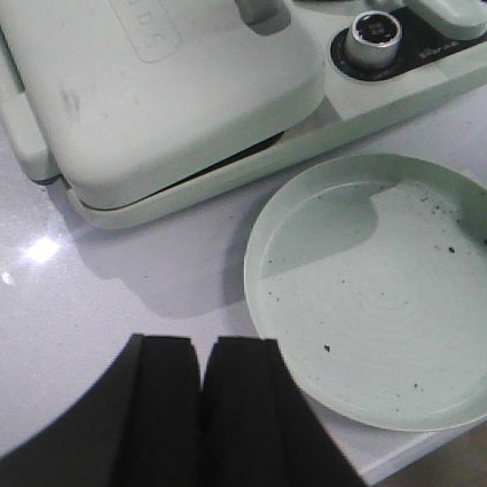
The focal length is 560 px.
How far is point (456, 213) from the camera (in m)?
0.386
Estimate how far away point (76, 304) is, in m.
0.371
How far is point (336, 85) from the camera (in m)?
0.366
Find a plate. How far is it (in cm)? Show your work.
Location: (395, 283)
Endpoints: (397, 156), (397, 429)
Apparent span = 429 - 156 = 273 px
True span ≈ 18.0 cm
Depth = focal length × true span / apparent span = 560 × 18.0 / 273 = 36.9 cm
